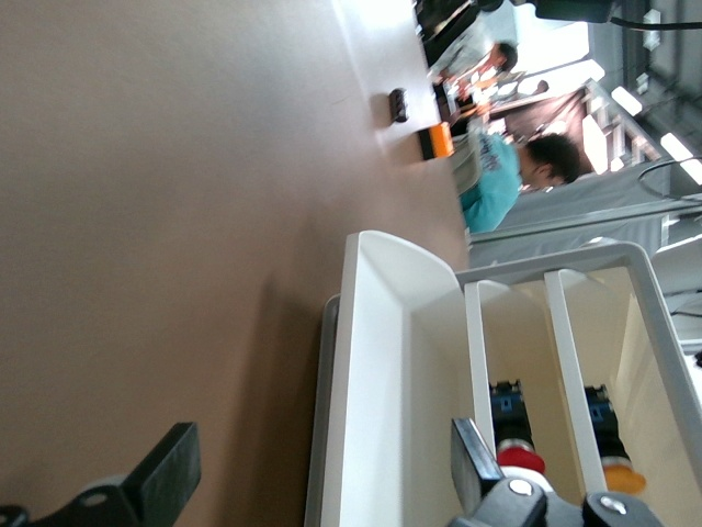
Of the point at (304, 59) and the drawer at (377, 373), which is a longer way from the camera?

The point at (304, 59).

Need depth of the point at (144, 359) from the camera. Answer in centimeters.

23.7cm.

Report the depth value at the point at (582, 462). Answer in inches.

10.9in.

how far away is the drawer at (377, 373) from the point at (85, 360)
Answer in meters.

0.205m.

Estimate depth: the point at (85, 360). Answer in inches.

8.1in.

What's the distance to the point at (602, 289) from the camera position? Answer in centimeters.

37.2cm.

